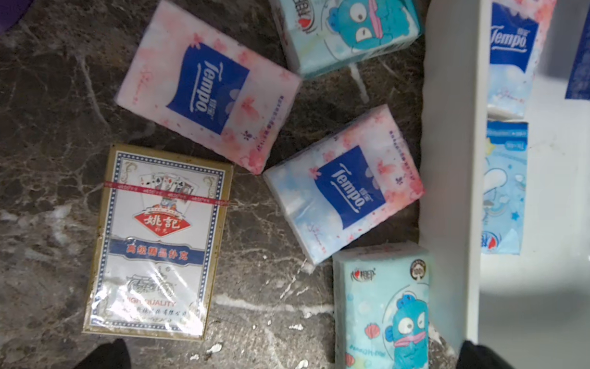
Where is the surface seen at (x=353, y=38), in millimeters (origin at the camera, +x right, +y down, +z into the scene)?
(30, -70, 163)

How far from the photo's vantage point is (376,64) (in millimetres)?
197

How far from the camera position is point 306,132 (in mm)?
192

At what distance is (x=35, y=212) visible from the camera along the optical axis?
6.66 inches

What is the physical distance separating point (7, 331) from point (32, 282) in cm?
2.6

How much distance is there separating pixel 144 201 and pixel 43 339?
9.1 cm

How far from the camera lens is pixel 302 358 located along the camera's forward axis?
0.202m

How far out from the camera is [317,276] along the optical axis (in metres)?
0.200

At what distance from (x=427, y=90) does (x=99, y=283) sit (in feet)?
0.653

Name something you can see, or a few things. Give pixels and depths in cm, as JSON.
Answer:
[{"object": "pink-and-blue Tempo pack", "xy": [345, 189], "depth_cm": 16.8}, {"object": "blossom-print Tempo pack", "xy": [514, 41], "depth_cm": 17.3}, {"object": "teal cartoon pack", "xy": [345, 6], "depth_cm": 16.1}, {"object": "pale blue cartoon pack", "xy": [504, 185], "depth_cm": 18.1}, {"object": "pink Tempo pack", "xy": [209, 84], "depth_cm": 15.1}]

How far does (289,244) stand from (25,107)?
153mm

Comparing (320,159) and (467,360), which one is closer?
(467,360)

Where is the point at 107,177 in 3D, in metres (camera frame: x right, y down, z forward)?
(-0.089, -0.003, 0.157)

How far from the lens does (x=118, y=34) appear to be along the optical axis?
0.170m

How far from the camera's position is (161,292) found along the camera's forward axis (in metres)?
0.166

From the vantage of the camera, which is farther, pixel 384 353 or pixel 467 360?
pixel 384 353

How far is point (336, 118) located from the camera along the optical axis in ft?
0.640
